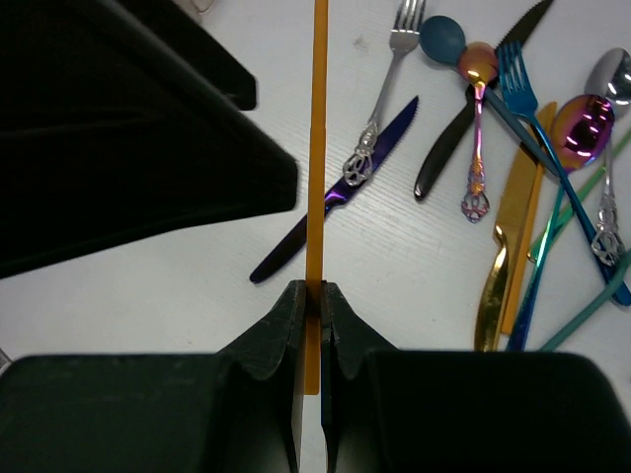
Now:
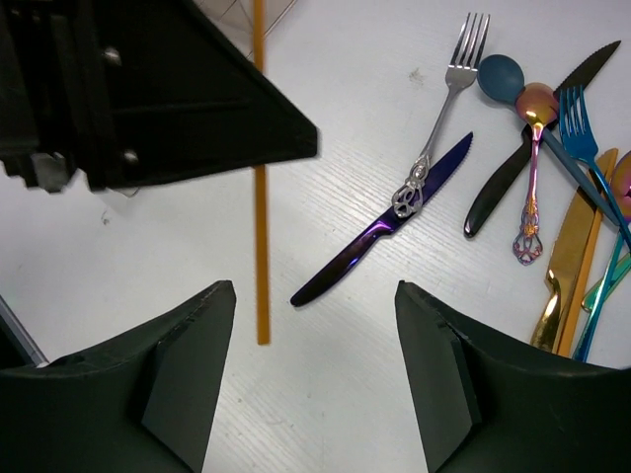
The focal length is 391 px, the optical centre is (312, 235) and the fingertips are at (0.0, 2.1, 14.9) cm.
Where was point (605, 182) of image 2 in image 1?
[545, 135]
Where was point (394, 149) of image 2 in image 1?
[343, 118]
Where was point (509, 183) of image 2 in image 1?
[455, 143]
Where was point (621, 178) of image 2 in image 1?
[560, 130]
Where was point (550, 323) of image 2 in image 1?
[499, 276]
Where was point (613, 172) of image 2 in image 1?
[552, 125]
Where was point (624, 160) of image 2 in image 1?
[562, 112]
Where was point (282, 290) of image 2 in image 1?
[242, 268]
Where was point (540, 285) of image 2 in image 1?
[489, 241]
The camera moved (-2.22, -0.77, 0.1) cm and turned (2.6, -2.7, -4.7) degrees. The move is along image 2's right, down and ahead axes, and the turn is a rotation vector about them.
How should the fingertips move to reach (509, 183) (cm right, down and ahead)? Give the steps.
Match in image 1: (455, 143)
Lens distortion: small
Corrected for the turn = (455, 143) rotated by (-2.6, 2.7, 4.7) degrees = (481, 173)
Parallax in x = 481 - 509 = -28 px
Pixels from centre = 481 - 312 = 169 px
Depth = (focal length × move right - pixels from centre × move ahead) / parallax = (391 × (-2.22) - 169 × 0.1) / (-28) = (-868.02 - 16.9) / (-28) = -884.92 / (-28) = 31.6 cm
Right of the camera ≈ 16.1 cm
Down from the camera ≈ -4.3 cm
From the fingertips = (right, down, depth) - fingertips = (16.1, -4.3, 31.6) - (0.0, 2.1, 14.9) = (16.1, -6.4, 16.7) cm
Between the fingers? no
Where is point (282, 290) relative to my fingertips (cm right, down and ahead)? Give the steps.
Match in image 1: (242, 268)
Lens distortion: small
Corrected for the turn = (242, 268) rotated by (-2.6, 2.7, 4.7) degrees = (257, 281)
Parallax in x = 257 - 282 = -25 px
Pixels from centre = 257 - 312 = -55 px
Depth = (focal length × move right - pixels from centre × move ahead) / parallax = (391 × (-2.22) - (-55) × 0.1) / (-25) = (-868.02 - (-5.5)) / (-25) = -862.52 / (-25) = 34.5 cm
Right of the camera = (x - centre x) × depth / focal length = (282 - 312) × 34.5 / 391 = -2.6 cm
Down from the camera = (y - centre y) × depth / focal length = (290 - 235) × 34.5 / 391 = 4.9 cm
From the fingertips = (right, down, depth) - fingertips = (-2.6, 4.9, 34.5) - (0.0, 2.1, 14.9) = (-2.6, 2.8, 19.6) cm
Between the fingers? no
